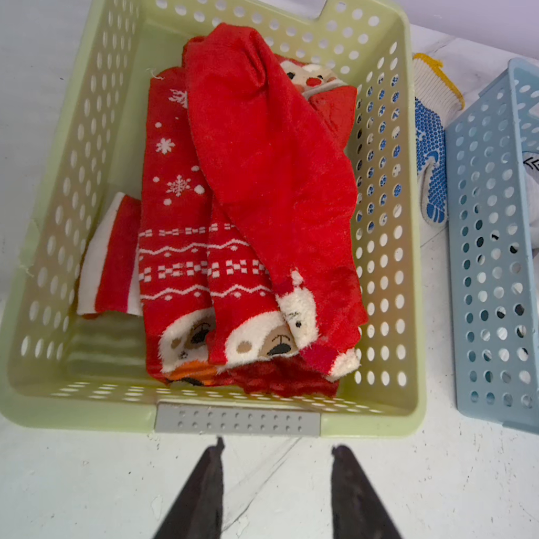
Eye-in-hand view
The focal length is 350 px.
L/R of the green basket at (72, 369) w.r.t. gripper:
left
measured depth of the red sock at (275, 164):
8.7 inches
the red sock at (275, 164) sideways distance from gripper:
0.2 inches to the left
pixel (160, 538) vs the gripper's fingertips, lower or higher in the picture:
lower
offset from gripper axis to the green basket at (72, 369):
5.0 inches to the left, 2.4 inches down
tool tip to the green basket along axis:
4.1 inches
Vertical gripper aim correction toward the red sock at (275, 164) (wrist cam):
up
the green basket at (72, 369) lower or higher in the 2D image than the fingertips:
higher
